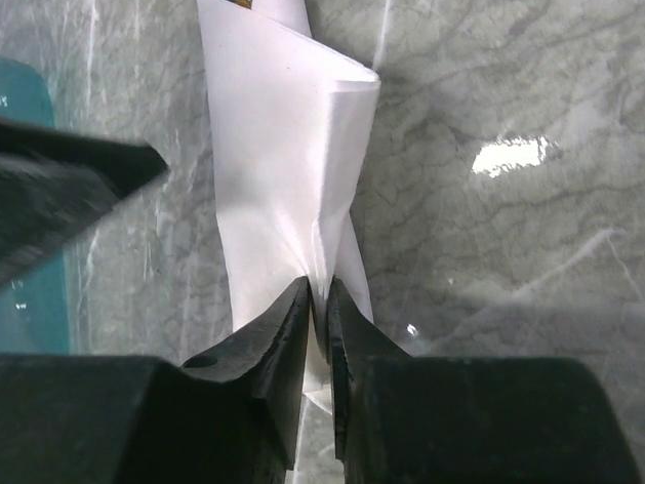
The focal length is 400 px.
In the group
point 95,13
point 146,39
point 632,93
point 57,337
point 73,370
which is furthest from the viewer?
point 57,337

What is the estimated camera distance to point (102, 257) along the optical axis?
0.328 metres

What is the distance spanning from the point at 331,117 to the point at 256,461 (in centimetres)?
10.8

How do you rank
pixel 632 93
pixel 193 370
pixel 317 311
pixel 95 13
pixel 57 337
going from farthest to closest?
pixel 57 337 > pixel 95 13 > pixel 317 311 > pixel 632 93 > pixel 193 370

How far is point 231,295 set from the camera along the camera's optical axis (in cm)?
20.3

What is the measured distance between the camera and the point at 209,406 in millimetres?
47

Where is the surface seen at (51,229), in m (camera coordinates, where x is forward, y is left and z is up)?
(0.113, 0.076, 0.004)

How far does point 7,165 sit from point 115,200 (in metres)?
0.027

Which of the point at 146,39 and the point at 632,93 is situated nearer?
the point at 632,93

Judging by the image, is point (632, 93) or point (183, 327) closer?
point (632, 93)

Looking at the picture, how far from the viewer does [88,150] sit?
152 mm

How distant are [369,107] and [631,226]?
0.083 metres

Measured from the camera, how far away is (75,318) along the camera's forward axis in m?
0.392

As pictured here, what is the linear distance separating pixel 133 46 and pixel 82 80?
0.089 meters

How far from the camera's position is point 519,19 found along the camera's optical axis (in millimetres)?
110

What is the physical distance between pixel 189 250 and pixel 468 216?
0.168 m

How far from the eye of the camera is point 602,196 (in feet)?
0.336

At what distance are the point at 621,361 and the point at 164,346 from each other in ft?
0.838

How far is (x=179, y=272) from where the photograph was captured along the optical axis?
0.818 ft

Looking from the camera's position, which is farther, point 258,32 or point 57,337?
point 57,337

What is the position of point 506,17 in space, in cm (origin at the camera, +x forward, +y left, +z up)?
(11.2, -5.3, 6.4)

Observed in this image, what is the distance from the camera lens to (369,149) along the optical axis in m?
0.148

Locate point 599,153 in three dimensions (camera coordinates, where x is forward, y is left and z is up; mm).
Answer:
(102, -72, 23)
